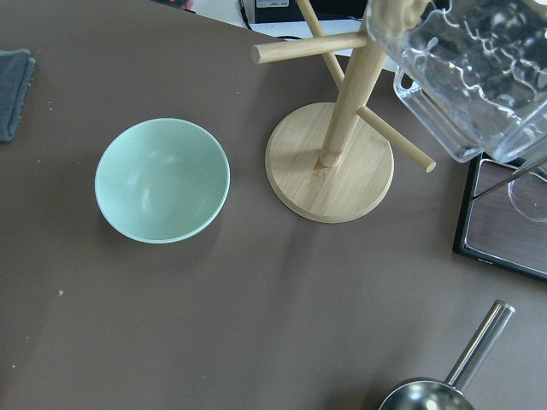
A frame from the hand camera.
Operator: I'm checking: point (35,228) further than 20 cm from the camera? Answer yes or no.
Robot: Yes.
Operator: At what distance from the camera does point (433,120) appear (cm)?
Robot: 23.8 cm.
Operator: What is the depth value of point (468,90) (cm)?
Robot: 18.0 cm.
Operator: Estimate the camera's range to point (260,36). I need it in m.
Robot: 0.518 m.
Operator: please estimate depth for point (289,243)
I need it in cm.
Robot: 43.8 cm.
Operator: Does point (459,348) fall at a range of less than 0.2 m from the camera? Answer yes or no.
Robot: No.
